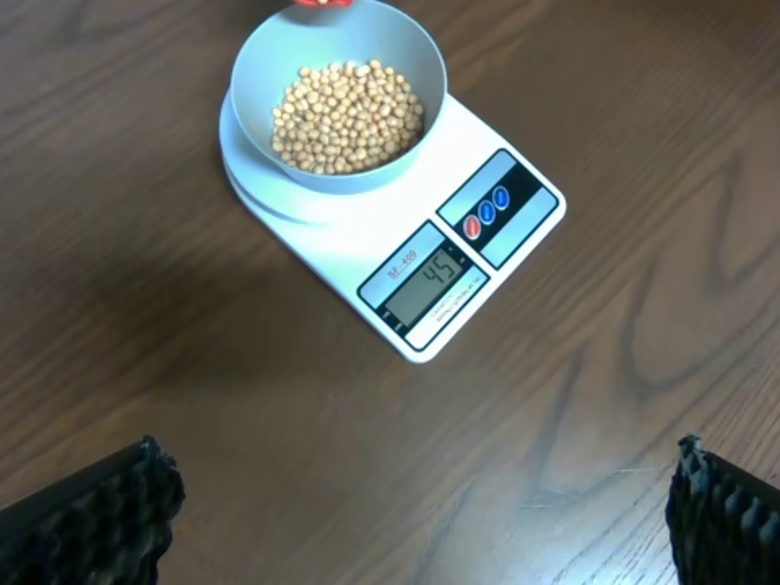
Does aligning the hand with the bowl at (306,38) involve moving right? no
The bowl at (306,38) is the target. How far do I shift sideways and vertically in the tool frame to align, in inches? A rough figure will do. Move the gripper 3 in left and 3 in up.
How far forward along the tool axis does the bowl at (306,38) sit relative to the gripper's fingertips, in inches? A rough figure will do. Approx. 11 in.
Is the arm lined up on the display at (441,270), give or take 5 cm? no
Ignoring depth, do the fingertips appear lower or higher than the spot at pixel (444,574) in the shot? The fingertips are higher in the shot.
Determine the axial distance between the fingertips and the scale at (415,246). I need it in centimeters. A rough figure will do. Around 24 cm forward.
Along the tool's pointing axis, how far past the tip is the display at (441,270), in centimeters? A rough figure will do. 24 cm or so.
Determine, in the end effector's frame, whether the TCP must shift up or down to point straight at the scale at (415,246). You'd move down.
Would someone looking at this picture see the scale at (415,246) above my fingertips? Yes.
